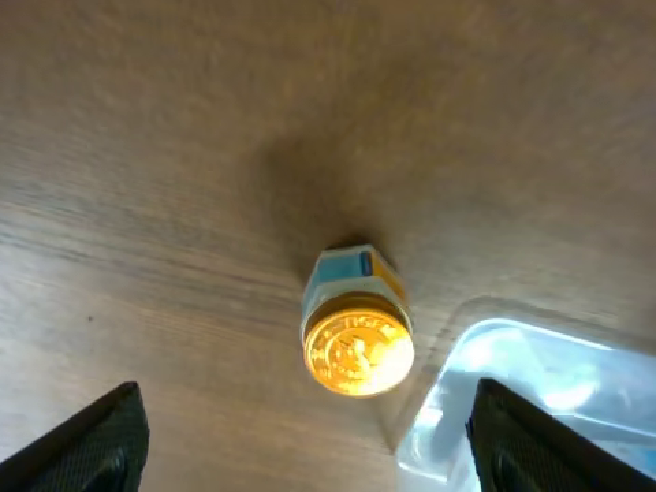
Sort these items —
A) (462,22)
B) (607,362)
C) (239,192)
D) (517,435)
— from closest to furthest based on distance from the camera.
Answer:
(517,435) < (462,22) < (239,192) < (607,362)

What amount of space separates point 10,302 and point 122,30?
14.4cm

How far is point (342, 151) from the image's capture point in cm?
17.9

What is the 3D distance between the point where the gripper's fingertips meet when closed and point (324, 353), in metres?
0.06

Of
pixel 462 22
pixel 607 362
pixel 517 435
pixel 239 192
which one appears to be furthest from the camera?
pixel 607 362

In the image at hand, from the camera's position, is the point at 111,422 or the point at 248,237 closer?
the point at 111,422

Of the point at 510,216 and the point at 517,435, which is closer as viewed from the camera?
the point at 517,435

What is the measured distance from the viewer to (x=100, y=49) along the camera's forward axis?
16.5cm

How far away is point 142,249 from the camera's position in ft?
0.65

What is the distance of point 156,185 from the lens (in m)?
0.19

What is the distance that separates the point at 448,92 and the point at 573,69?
4.5 centimetres

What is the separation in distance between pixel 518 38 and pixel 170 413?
24.1 cm

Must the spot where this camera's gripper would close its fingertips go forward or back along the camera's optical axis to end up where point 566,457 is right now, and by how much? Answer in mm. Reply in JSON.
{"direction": "back", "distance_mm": 31}

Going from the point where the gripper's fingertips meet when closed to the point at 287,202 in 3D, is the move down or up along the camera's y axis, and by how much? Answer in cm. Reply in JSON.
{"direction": "up", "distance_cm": 5.2}

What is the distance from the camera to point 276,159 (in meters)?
0.18

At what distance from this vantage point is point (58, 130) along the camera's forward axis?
17.7 centimetres

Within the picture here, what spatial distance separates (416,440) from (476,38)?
0.655 ft

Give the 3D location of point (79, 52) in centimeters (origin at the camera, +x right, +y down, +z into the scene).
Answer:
(-9.5, -7.4, 16.5)

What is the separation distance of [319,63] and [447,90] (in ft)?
0.16

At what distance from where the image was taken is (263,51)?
0.17 meters

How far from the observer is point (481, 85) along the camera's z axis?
169 millimetres

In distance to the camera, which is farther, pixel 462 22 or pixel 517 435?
pixel 462 22

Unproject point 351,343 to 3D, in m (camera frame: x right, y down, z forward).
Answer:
(0.008, 0.034, 0.154)

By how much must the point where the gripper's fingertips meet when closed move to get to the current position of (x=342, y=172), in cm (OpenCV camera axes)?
(1.0, -6.4, 8.8)

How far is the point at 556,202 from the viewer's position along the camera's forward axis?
187 millimetres

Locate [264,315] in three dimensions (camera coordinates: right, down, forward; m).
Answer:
(-0.031, 0.033, 0.212)
